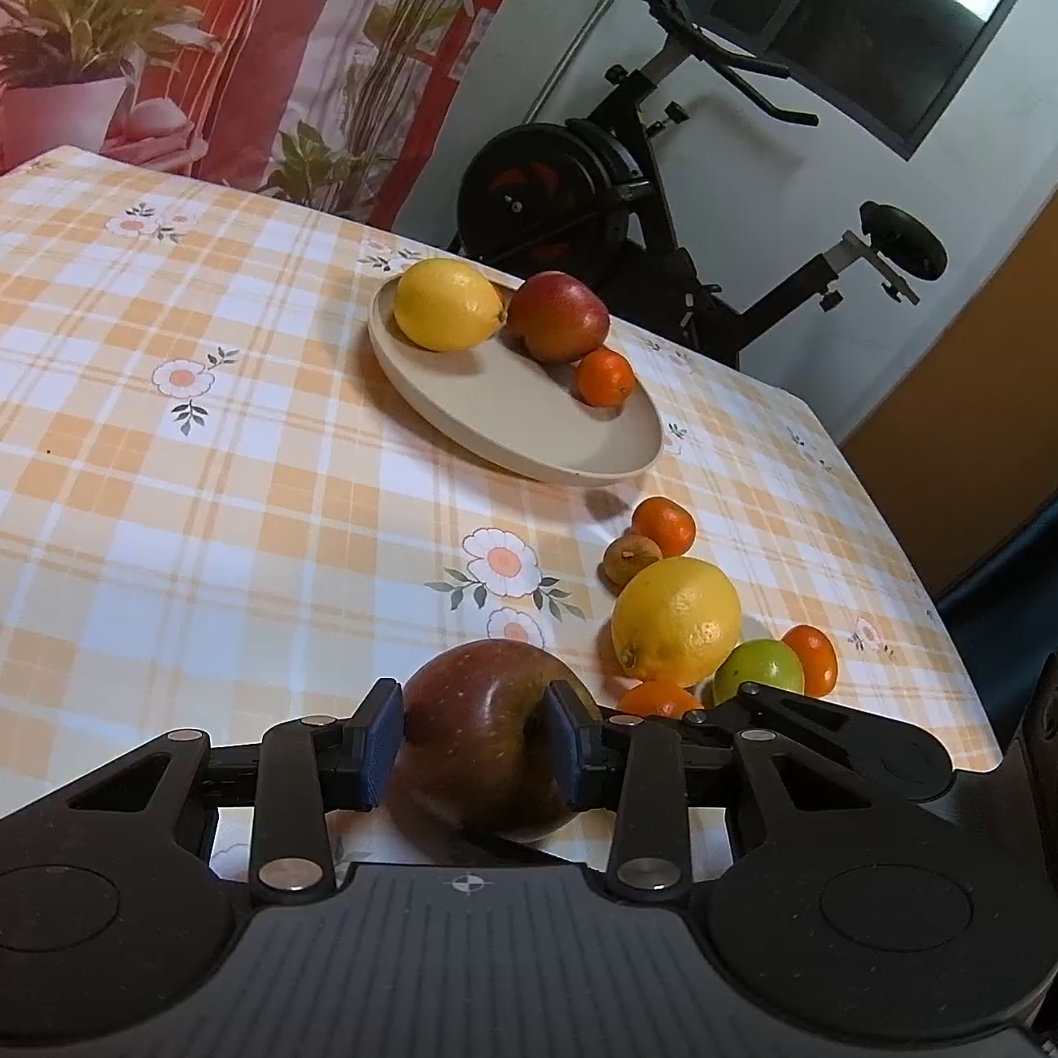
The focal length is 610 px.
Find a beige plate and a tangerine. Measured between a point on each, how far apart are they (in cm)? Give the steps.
Beige plate: at (523, 416), depth ≈ 35.3 cm
Tangerine: at (605, 378), depth ≈ 37.7 cm
Offset in the image plane ≈ 6.5 cm
Depth offset = 37.7 - 35.3 = 2.4 cm
Distance = √(offset in the image plane² + depth offset²) = √(6.5² + 2.4²) = 6.9 cm
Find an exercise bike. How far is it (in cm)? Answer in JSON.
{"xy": [605, 196], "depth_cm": 116.1}
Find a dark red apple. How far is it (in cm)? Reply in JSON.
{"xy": [483, 733], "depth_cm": 14.4}
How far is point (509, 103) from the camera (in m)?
1.307
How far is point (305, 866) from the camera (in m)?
0.064
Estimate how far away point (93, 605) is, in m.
0.183
